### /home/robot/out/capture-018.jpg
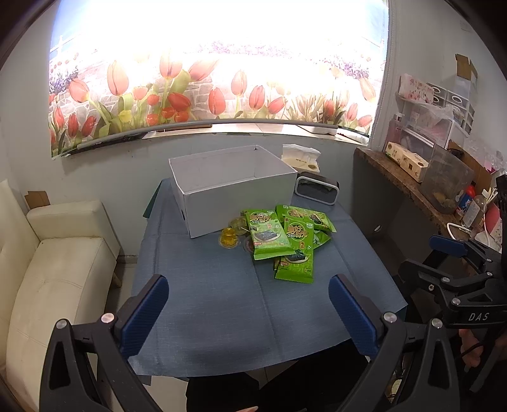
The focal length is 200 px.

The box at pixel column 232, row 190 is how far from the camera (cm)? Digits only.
40.8
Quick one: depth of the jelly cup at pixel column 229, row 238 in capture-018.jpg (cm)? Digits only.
42.2
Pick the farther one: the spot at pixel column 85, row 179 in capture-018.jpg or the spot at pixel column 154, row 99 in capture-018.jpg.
spot at pixel column 85, row 179 in capture-018.jpg
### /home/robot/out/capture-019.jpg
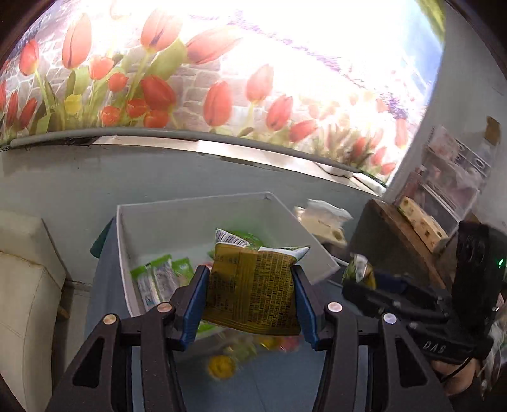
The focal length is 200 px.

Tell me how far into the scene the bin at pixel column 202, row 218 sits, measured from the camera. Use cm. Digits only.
33.8
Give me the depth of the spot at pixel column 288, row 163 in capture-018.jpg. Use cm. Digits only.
61.2
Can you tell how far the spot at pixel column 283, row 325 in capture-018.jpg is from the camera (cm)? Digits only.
29.7
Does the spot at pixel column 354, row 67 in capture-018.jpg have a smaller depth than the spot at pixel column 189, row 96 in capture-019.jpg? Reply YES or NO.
NO
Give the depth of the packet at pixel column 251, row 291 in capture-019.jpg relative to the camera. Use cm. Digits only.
10.2
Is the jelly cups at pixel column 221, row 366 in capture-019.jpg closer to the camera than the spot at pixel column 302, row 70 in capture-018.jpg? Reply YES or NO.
YES
